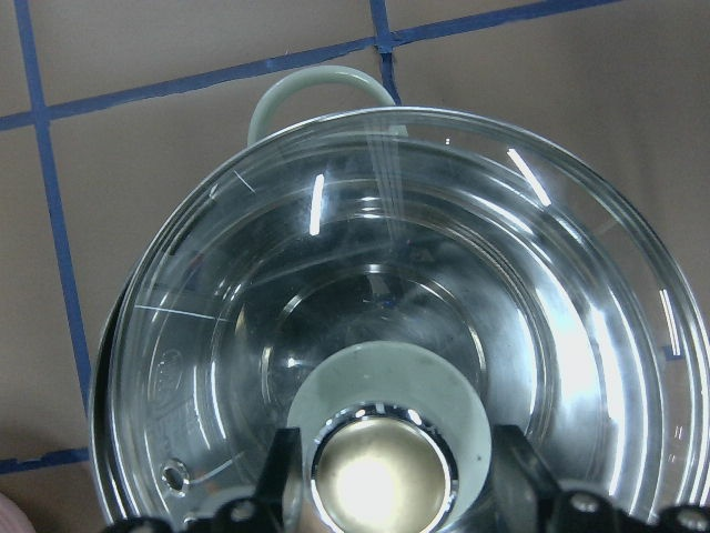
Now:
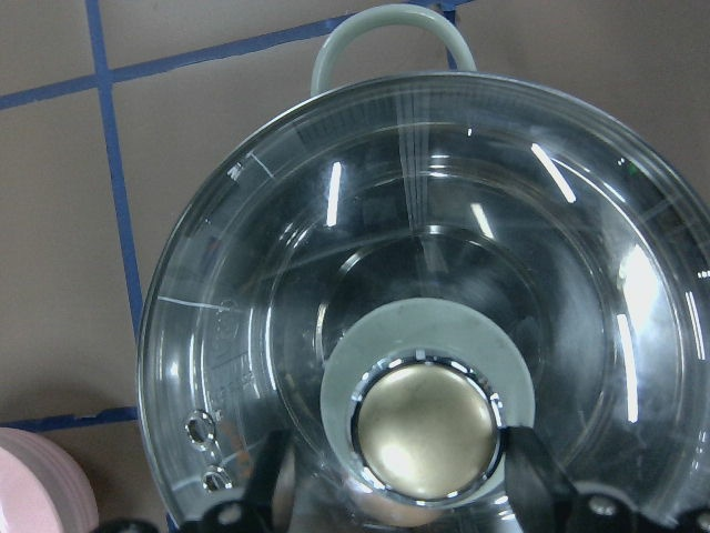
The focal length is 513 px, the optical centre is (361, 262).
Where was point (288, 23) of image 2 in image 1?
[229, 62]
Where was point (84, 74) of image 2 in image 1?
[20, 111]
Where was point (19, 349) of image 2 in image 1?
out of view
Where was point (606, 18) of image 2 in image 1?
[534, 62]
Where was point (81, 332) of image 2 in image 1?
[22, 374]
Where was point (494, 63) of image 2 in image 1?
[430, 104]
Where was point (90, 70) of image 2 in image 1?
[26, 107]
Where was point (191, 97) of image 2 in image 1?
[131, 135]
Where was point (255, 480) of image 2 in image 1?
on the gripper
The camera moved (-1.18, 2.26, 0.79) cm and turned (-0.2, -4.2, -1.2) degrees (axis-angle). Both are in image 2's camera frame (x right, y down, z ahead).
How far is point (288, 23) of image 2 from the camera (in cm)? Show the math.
Same point in image 1: (229, 62)
Lens distortion: small
Corrected for the turn = (229, 62) rotated by (0.2, 4.2, 1.2) degrees = (272, 61)
Shift in y = 61 − 23 = 38 px
Pixels from centre = 61 − 262 = -201 px
Depth = (focal length × move down − pixels from centre × move ahead) ÷ shift = (513 × 2.26 − (-201) × 0.79) ÷ 38 = (1159.38 − (-158.79)) ÷ 38 = 1318.17 ÷ 38 = 34.7 cm
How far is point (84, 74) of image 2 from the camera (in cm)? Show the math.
Same point in image 1: (20, 111)
Lens distortion: small
Corrected for the turn = (20, 111) rotated by (0.2, 4.2, 1.2) degrees = (75, 109)
Shift in y = 109 − 74 = 35 px
Pixels from centre = 109 − 262 = -153 px
Depth = (focal length × move down − pixels from centre × move ahead) ÷ shift = (513 × 2.26 − (-153) × 0.79) ÷ 35 = (1159.38 − (-120.87)) ÷ 35 = 1280.25 ÷ 35 = 36.6 cm
